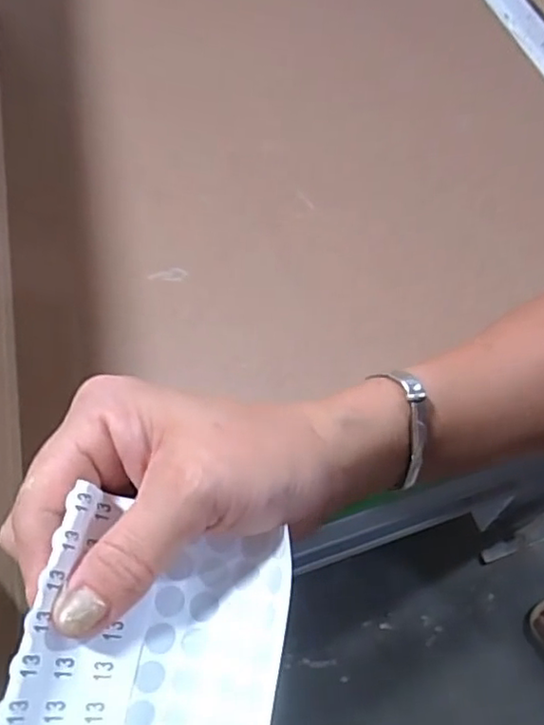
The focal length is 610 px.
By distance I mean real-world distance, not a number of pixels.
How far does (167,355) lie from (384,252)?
0.151 metres

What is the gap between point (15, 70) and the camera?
0.526 meters

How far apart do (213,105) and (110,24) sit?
0.155 meters

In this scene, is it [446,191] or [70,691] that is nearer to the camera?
[70,691]

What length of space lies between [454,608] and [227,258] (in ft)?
3.167

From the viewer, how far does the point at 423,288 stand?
383 millimetres

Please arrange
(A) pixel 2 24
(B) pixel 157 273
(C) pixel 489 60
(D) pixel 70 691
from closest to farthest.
(D) pixel 70 691 < (B) pixel 157 273 < (C) pixel 489 60 < (A) pixel 2 24

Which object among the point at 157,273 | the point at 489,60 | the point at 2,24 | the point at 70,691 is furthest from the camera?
the point at 2,24

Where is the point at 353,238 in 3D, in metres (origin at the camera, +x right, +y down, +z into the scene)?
(0.056, -0.078, 0.402)

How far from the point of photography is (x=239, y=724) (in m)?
0.186

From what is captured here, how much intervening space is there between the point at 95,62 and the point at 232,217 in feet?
0.695

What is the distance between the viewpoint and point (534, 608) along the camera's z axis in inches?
42.30

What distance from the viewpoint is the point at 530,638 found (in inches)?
41.29

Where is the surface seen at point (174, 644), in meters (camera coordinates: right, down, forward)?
(-0.032, 0.095, 0.201)

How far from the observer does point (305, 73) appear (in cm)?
48.3

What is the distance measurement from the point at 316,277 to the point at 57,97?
27.7 centimetres

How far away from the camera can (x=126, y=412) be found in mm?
205

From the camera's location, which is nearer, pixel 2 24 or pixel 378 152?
pixel 378 152

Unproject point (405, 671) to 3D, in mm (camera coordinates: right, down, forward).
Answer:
(248, 572, 1042)

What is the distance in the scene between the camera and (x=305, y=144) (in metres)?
0.452

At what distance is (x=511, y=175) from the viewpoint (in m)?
0.422

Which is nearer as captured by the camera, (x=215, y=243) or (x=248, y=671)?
(x=248, y=671)

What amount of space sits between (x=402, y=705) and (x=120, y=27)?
1.051 metres
